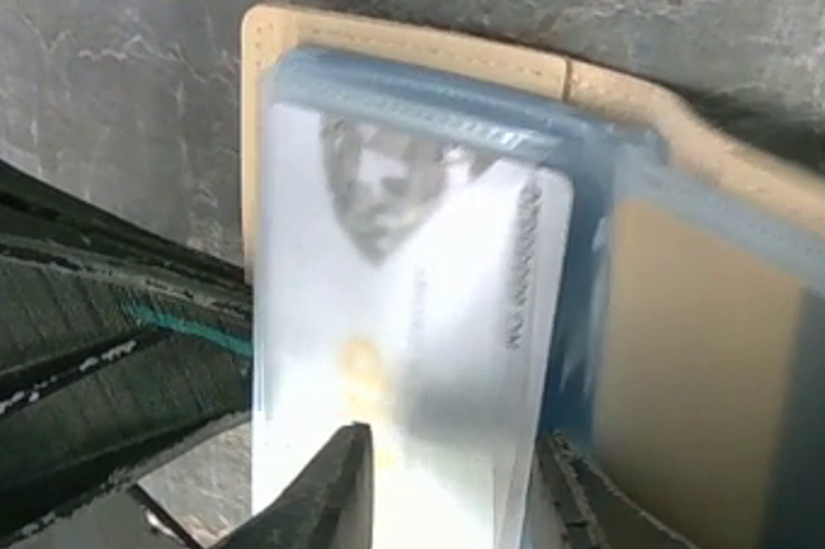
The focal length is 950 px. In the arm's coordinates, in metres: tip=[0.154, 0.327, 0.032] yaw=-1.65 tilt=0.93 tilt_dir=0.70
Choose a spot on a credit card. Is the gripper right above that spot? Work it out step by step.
Credit card: pixel (410, 247)
Where the gripper would land: (483, 434)
Gap right in the picture ≈ -0.010 m
Gap up in the picture ≈ 0.030 m
Picture right, in the arm's axes = (cos(yaw), sin(yaw)) = (cos(-1.65), sin(-1.65)) = (-0.079, -0.997)
Picture up, in the arm's axes = (-sin(yaw), cos(yaw)) = (0.997, -0.079)
Move = gap right × picture right + gap up × picture up = -0.010 × (-0.079, -0.997) + 0.030 × (0.997, -0.079) = (0.031, 0.008) m
New position = tip + move = (0.154, 0.327) + (0.031, 0.008) = (0.185, 0.335) m
Distance to move = √(0.031² + 0.008²) = 0.032 m
Lined up (within 0.02 m)? 0.032 ≥ 0.02, so no
